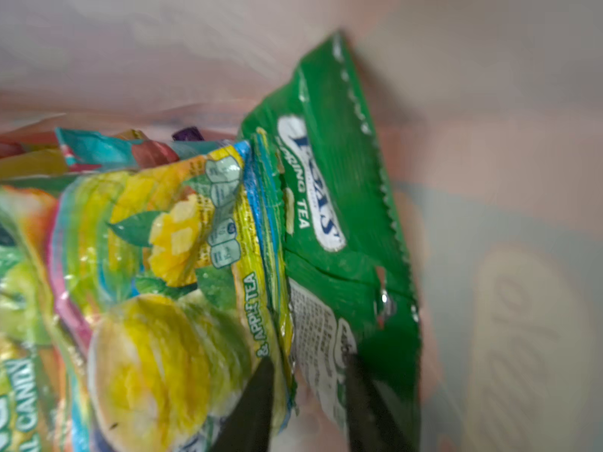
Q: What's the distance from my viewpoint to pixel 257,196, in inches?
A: Roughly 4.4 inches from the viewpoint.
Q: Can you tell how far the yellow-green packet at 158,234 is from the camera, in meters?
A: It's about 0.095 meters away.
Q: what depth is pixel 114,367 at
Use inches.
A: 3.3 inches, roughly.
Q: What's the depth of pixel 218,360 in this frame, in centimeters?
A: The depth is 10.0 centimeters.
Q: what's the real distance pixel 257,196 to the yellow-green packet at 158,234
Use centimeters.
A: I get 4.1 centimeters.
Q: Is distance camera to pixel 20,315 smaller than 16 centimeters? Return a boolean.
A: True
